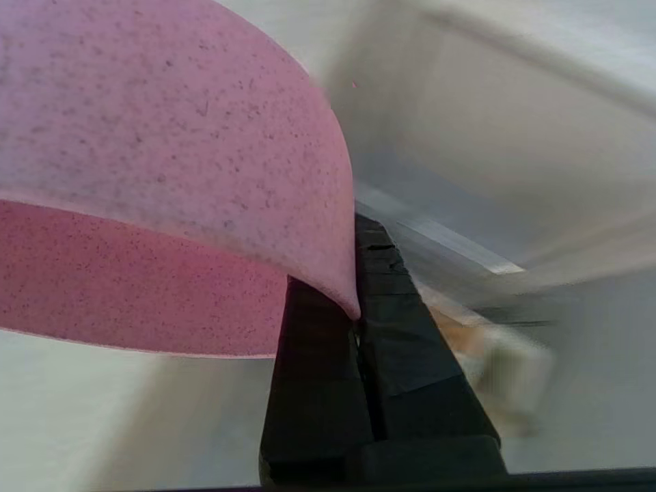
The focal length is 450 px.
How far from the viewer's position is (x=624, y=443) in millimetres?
373

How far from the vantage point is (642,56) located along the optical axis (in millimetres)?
320

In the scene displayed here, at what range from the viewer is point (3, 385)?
0.245 metres

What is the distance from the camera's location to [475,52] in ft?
1.230

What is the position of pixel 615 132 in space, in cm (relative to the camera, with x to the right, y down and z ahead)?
(24.5, -9.7, 38.9)

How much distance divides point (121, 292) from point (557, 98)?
0.375 metres

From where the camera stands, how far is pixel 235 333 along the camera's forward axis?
0.167 meters

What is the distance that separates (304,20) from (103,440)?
0.301m

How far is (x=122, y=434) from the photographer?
0.245 m

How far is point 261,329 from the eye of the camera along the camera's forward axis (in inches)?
6.52

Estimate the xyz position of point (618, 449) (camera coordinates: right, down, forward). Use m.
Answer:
(0.242, 0.170, 0.377)

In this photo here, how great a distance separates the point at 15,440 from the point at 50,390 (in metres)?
0.031

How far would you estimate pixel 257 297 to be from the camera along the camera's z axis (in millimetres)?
169

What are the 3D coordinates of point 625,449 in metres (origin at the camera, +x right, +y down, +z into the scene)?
(0.243, 0.168, 0.370)

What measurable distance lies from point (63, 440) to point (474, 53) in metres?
0.406

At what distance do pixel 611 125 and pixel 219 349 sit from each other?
1.247 ft

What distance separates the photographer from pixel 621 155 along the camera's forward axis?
407mm

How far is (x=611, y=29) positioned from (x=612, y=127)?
0.089m
